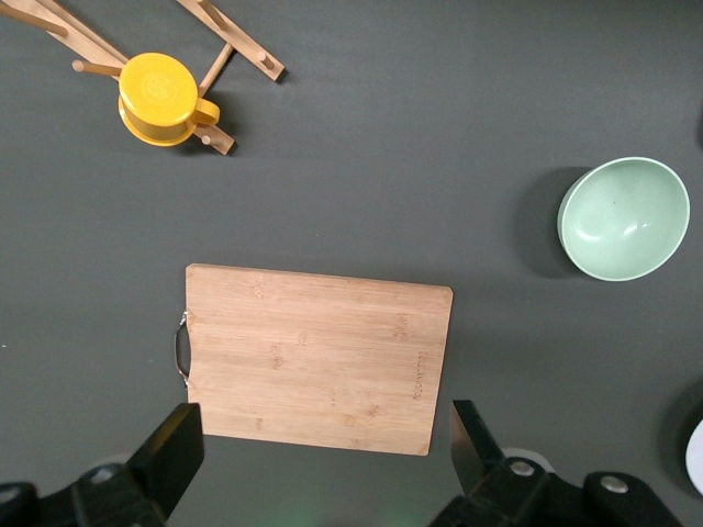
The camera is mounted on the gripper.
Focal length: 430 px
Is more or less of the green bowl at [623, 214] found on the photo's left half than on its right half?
less
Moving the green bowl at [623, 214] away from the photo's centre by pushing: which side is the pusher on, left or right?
left
